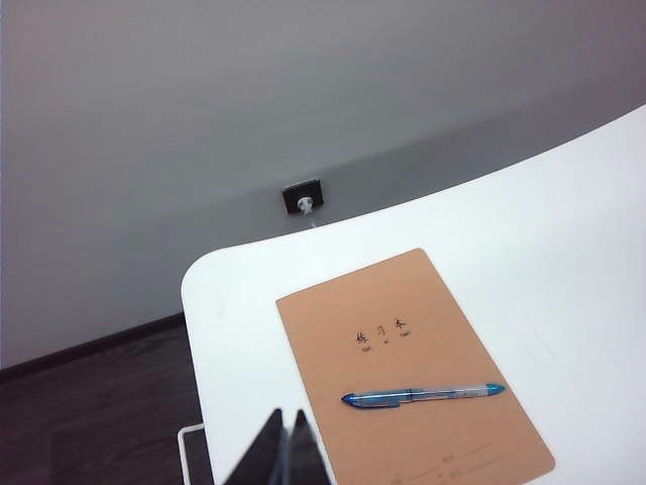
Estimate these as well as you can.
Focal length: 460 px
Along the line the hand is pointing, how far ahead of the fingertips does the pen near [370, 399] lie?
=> ~24.6 cm
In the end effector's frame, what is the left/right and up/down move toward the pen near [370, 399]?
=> 4.4 cm right and 26.2 cm down
